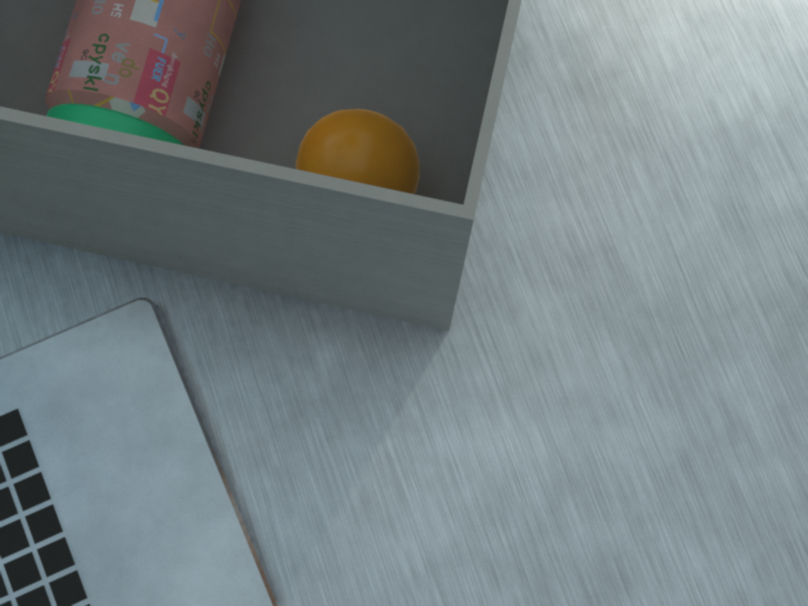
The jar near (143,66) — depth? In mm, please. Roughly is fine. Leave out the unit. 506
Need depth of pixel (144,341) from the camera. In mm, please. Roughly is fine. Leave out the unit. 550
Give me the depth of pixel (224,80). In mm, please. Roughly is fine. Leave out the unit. 592
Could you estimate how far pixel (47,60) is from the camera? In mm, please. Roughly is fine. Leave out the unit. 596
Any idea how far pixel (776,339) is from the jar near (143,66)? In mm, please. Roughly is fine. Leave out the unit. 382
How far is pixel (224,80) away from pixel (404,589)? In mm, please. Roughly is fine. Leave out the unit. 317
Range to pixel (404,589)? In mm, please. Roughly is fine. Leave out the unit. 533
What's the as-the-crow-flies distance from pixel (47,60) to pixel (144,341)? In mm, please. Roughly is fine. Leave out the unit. 190
